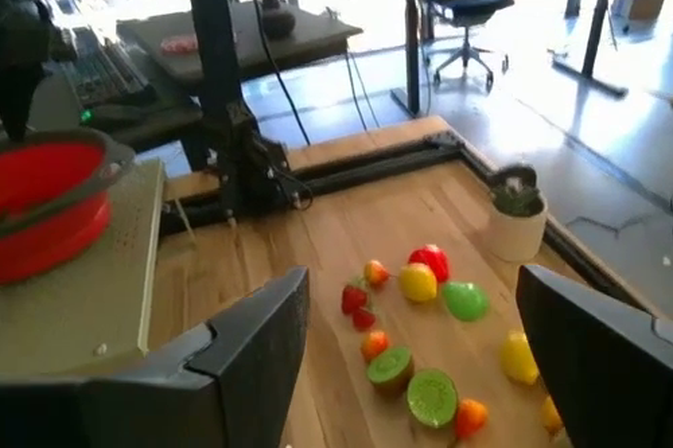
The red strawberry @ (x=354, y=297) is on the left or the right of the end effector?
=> Should be left.
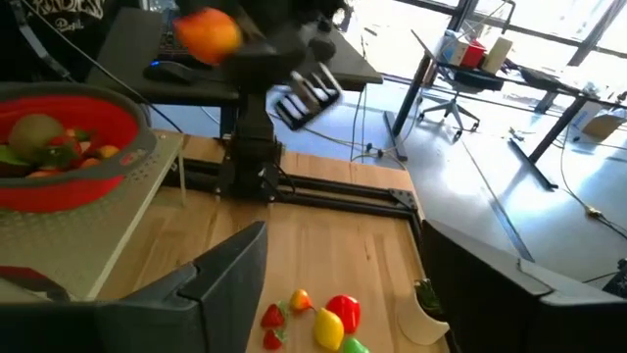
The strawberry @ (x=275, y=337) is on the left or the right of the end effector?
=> Should be left.
